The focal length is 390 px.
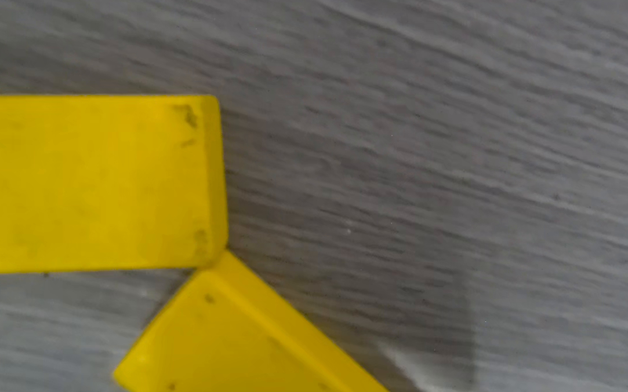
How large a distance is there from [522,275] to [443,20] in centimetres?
5.9

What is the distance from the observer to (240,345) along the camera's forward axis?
0.08 metres

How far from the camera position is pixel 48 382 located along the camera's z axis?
9.2 cm

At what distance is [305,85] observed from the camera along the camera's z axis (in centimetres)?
8.1

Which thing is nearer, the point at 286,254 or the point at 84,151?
the point at 84,151

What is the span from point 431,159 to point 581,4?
43 millimetres

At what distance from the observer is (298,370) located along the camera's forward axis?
0.08 metres

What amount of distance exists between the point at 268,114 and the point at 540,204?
0.214 ft

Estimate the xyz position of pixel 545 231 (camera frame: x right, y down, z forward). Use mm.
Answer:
(55, 8, 90)

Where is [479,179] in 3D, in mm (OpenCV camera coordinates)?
(38, -4, 87)

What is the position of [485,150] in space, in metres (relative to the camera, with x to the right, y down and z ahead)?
(0.039, -0.010, 0.085)

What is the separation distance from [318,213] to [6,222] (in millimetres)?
57

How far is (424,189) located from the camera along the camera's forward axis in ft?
0.28

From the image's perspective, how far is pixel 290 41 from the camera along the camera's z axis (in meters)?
0.08

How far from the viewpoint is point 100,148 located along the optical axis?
67mm

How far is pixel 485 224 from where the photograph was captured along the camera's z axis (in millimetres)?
89

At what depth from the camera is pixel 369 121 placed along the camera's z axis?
83 millimetres

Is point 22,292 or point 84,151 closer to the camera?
point 84,151

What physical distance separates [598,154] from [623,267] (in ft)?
0.10

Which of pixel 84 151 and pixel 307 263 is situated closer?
pixel 84 151
